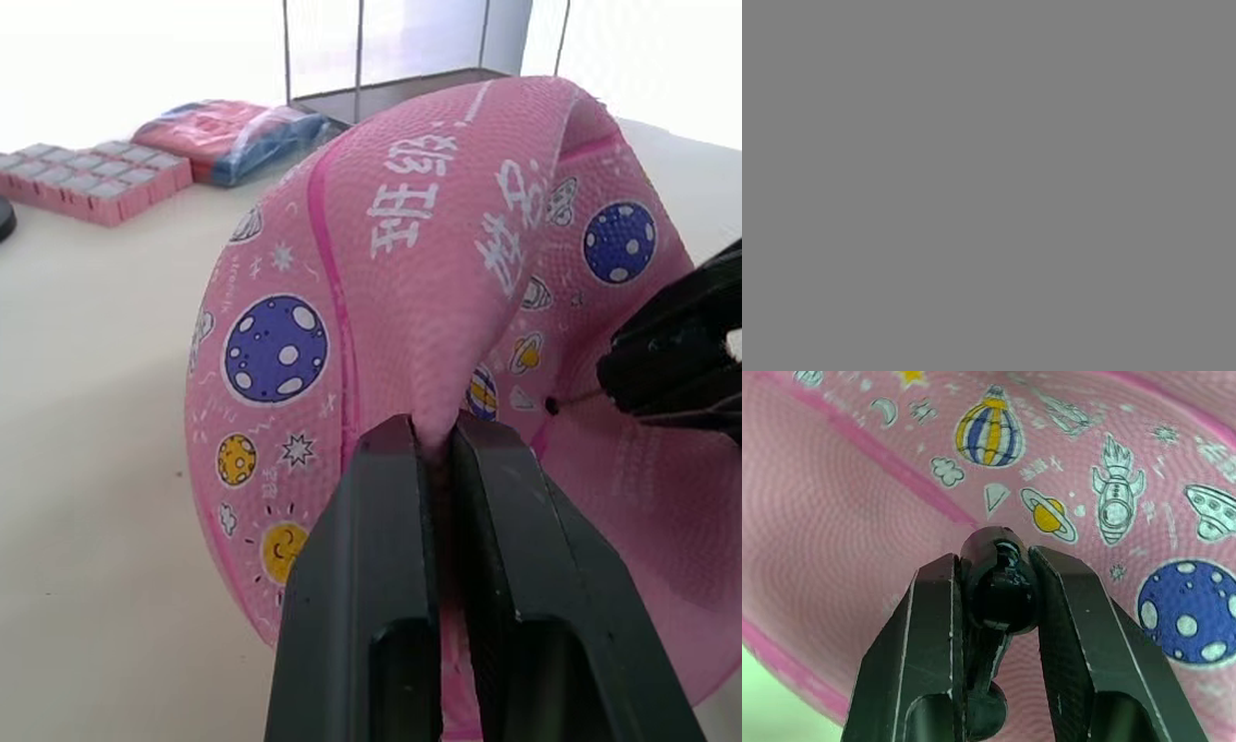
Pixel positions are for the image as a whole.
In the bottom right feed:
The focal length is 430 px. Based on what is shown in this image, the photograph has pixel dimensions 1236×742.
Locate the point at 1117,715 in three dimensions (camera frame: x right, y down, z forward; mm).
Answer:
(18, 23, 64)

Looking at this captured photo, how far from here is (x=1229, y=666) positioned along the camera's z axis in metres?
0.09

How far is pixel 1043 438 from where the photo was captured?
0.356 ft

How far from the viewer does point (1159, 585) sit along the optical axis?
10.1cm

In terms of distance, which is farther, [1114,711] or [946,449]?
[946,449]

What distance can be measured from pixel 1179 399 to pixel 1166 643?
0.169 feet

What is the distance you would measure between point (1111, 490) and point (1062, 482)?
0.48 inches

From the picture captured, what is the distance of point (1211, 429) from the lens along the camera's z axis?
0.275 ft

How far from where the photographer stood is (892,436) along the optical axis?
0.11 meters

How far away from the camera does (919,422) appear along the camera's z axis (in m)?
0.11

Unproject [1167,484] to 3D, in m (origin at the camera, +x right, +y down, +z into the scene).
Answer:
(0.040, -0.017, 0.099)

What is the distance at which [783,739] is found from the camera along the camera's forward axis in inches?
6.05

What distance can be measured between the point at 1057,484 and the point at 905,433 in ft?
0.14

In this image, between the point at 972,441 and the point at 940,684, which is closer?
the point at 940,684

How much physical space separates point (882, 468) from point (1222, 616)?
8.9 cm

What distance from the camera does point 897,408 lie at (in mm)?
109

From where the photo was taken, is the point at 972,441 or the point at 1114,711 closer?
the point at 1114,711

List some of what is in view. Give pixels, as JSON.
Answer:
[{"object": "needle", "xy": [996, 591]}]
